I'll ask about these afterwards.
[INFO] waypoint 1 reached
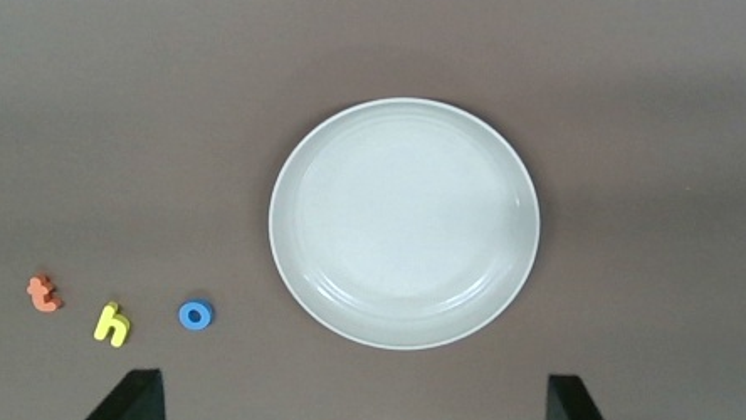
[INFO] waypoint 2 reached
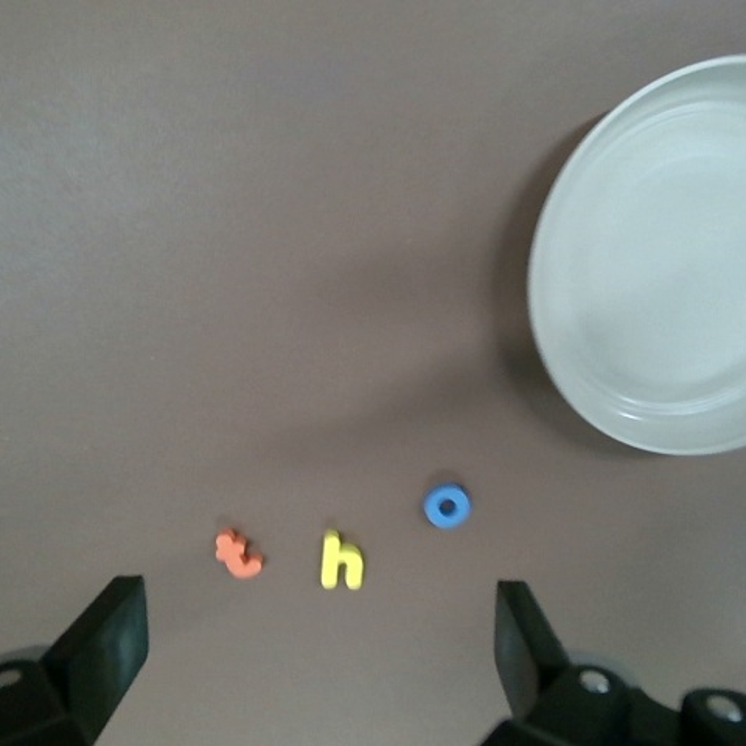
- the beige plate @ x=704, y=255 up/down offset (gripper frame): up 0.105 m
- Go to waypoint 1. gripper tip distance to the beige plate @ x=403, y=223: 0.332 m
